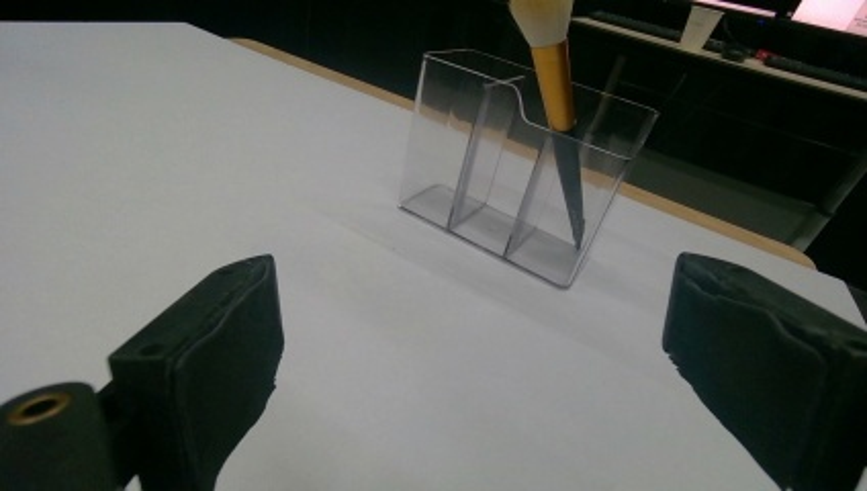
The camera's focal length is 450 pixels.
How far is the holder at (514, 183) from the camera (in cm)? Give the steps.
Physical span: about 12.5 cm
Edge pixels: (415, 103), (611, 201)
Span in pixels = sqrt((611 - 415)^2 + (201 - 103)^2) = 219 px
Distance from the camera = focal length * physical span / span in pixels = 450 * 12.5 / 219 = 25.7 cm
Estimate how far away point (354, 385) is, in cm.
18.1
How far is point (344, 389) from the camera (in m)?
0.18
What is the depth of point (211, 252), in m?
0.23
